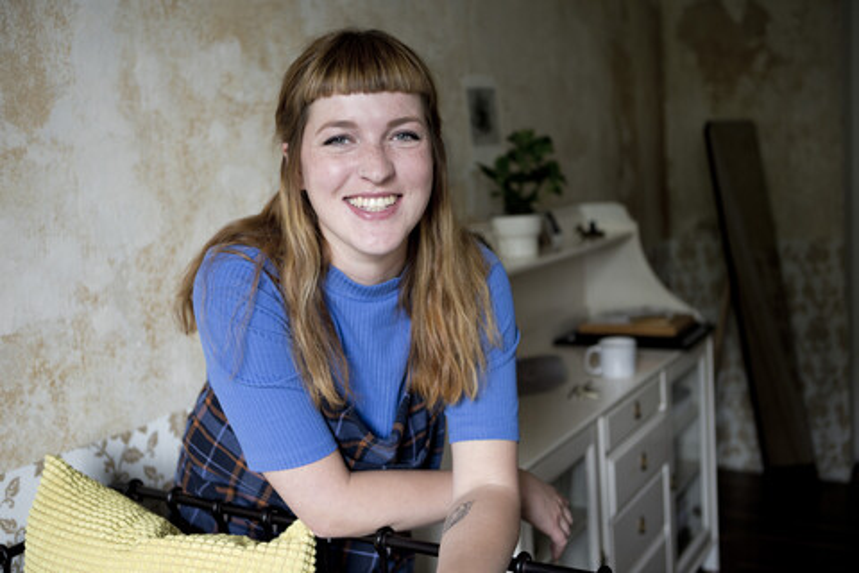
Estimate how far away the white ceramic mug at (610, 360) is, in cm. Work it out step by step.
Edge pixels: (583, 358), (636, 358)
Real size: about 15.0 cm
Apparent size = 636 - 583 = 53 px
Focal length: about 860 px
Depth = focal length * real size / apparent size = 860 * 15.0 / 53 = 243.4 cm
